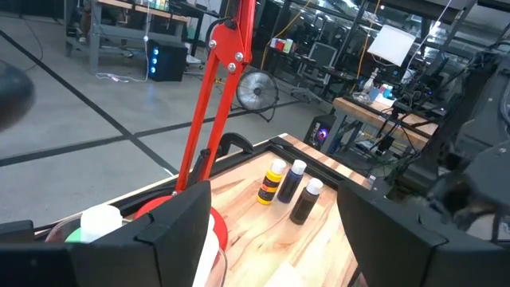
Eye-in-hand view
**Question:** left shift needed to align gripper with the white cap at (315, 184)? Yes or no?
**Answer:** no

**Question:** how far till the fingertips are even with the white cap at (315, 184)
Give it in mm. Roughly is fine. Say it as you would aloud.
**Answer:** three hundred forty-six millimetres

